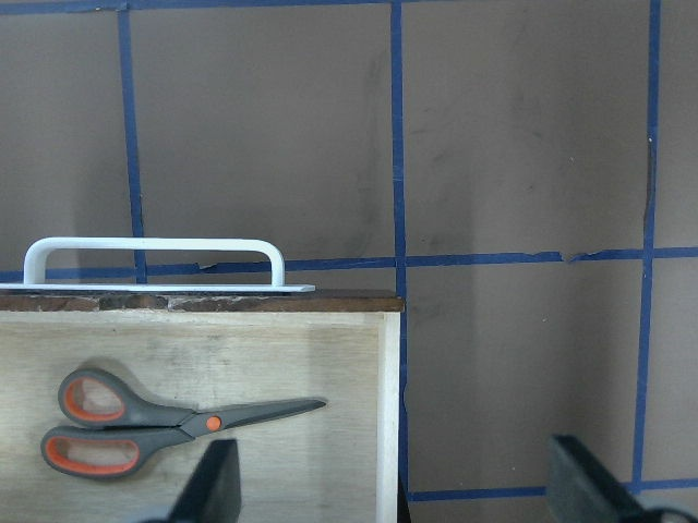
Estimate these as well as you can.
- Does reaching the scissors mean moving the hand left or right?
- The scissors? left.
